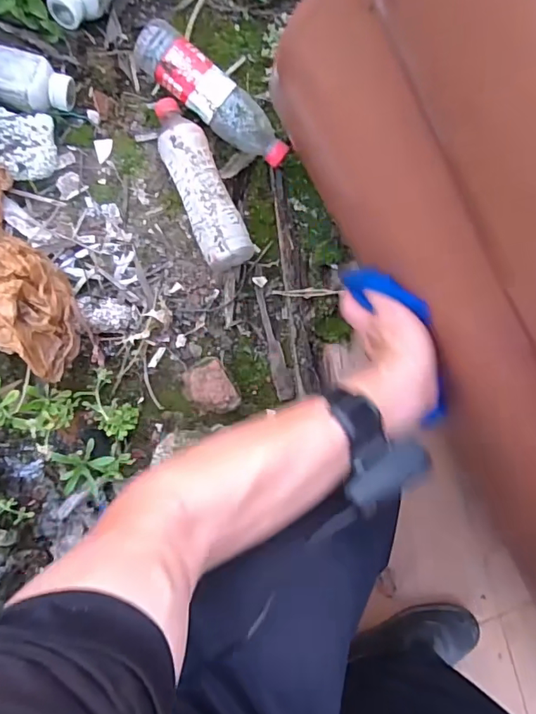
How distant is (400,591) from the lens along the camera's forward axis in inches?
29.75

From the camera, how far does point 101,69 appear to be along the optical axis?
2.110 ft

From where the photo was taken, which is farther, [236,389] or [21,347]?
[236,389]

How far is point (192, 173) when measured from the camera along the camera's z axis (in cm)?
62.5

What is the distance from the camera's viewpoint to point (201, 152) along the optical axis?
636 millimetres

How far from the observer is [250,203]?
694 millimetres

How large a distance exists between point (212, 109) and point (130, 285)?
9.89 inches

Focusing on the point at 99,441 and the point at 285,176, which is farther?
the point at 285,176

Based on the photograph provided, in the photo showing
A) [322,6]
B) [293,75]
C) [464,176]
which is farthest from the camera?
[293,75]

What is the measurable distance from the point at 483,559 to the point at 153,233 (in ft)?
2.31

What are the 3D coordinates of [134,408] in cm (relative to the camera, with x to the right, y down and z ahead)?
(-17.8, 6.9, 65.5)

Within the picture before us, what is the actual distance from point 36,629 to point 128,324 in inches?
18.77

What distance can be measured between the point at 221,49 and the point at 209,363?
446 millimetres

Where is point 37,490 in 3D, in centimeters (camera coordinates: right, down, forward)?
(-29.2, 16.9, 62.0)

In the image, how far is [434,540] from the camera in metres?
0.75

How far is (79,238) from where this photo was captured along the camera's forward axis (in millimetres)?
626

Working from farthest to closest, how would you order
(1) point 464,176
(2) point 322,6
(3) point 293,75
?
(3) point 293,75 > (2) point 322,6 > (1) point 464,176

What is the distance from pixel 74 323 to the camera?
603 millimetres

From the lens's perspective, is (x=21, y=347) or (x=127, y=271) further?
(x=127, y=271)

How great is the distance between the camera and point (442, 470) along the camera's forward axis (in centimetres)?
73.4

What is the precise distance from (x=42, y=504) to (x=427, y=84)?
2.028ft

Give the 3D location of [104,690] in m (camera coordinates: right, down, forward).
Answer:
(-0.060, 0.122, 0.179)

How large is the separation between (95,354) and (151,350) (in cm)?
7.3
